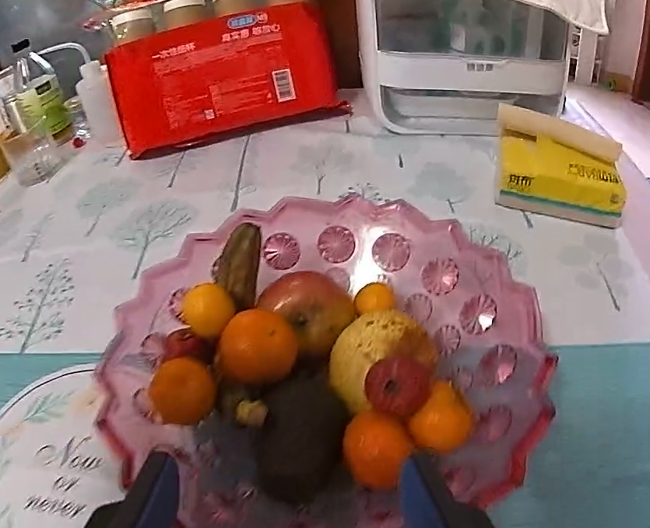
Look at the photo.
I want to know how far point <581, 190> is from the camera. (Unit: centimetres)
Approximately 42.2 centimetres.
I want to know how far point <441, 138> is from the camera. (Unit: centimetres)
Approximately 57.9 centimetres.
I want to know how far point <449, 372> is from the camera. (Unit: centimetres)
Approximately 30.3 centimetres.
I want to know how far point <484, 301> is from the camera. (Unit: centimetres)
Approximately 31.1 centimetres.
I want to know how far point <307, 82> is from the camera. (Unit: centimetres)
Approximately 59.5 centimetres.
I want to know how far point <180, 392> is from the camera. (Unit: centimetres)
Approximately 25.4 centimetres.
